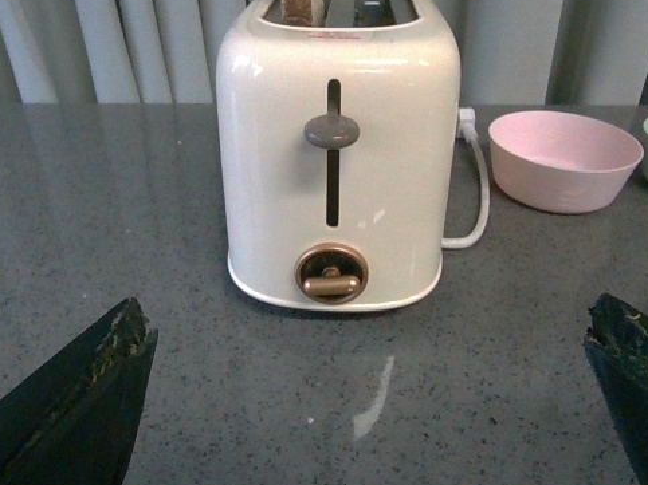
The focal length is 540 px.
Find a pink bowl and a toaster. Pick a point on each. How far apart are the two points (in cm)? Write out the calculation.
Pink bowl: at (540, 149), depth ≈ 48.8 cm
Toaster: at (340, 109), depth ≈ 24.7 cm
Offset in the image plane ≈ 19.6 cm
Depth offset = 48.8 - 24.7 = 24.1 cm
Distance = sqrt(offset in the image plane^2 + depth offset^2) = sqrt(19.6^2 + 24.1^2) = 31.1 cm
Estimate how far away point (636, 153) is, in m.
0.41
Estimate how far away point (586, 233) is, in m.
0.39
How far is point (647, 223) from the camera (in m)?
0.41
